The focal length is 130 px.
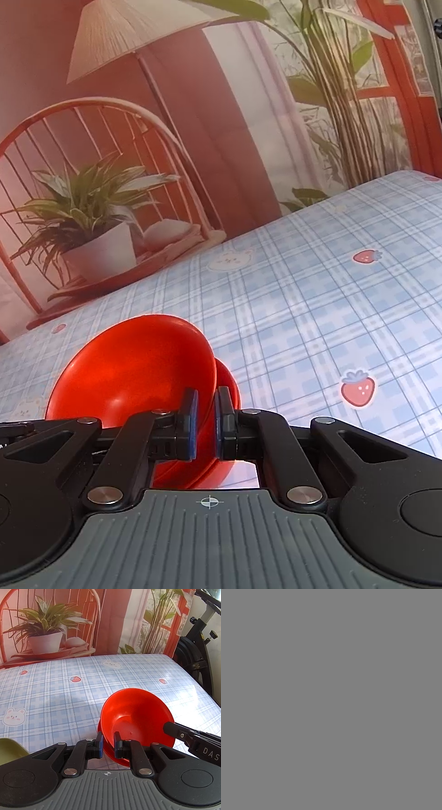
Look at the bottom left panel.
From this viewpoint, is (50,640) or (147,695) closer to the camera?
(147,695)

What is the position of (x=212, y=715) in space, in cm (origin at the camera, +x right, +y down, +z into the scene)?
(34.8, 4.9, 32.8)

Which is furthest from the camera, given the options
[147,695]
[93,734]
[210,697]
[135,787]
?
[210,697]

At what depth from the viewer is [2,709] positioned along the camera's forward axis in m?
0.232

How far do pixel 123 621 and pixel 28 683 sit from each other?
44.8 cm

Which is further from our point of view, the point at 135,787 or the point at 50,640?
the point at 50,640

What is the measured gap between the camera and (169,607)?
1.495ft

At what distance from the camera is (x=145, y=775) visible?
54mm

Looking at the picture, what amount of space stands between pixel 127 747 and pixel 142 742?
0.349 feet

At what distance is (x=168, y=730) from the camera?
0.170 meters

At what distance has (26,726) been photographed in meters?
0.220

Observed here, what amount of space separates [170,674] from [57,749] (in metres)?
0.458

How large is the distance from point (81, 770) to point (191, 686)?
48.3 centimetres

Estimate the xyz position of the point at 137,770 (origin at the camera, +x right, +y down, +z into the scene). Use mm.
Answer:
(15, 38, 59)

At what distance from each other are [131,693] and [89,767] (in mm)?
143

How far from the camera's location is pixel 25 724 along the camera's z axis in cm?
22.2

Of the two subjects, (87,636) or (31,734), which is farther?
(87,636)

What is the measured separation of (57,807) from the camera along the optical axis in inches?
1.27

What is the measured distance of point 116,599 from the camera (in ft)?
1.263

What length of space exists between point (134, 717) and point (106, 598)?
1.471 feet

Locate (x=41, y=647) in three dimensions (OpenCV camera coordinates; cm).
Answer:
(-27.6, -21.2, 42.6)

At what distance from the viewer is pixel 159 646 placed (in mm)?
635

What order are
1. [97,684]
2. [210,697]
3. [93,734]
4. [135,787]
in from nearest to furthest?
[135,787], [93,734], [97,684], [210,697]
